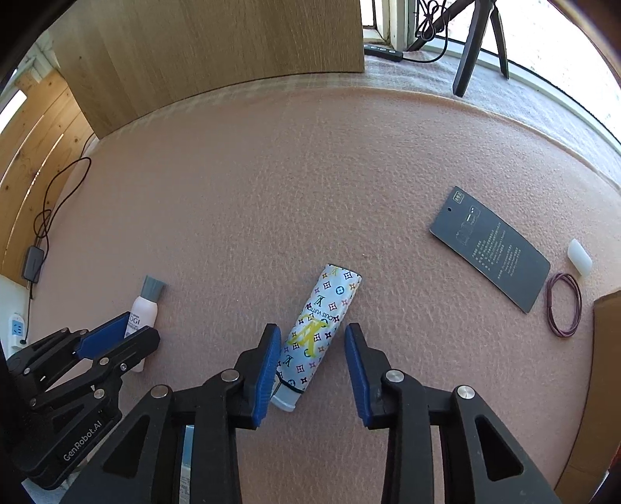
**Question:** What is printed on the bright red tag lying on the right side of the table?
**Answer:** The tag is dark grey rather than bright red, and it bears small lines of light-coloured text.

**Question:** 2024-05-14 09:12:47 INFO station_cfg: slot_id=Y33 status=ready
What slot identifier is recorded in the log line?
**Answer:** Y33

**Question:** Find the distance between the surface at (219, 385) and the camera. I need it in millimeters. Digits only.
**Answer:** 68

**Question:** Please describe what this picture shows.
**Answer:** A black gripper with blue-lined fingers is positioned around a colourfully patterned, white-ended object on a pinkish-beige covered table, with a small white tube, a coiled band, a tag and a small white item also lying nearby.

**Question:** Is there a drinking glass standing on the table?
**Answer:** No, there is no drinking glass visible on the table.

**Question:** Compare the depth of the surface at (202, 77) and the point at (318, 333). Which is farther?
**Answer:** surface at (202, 77)

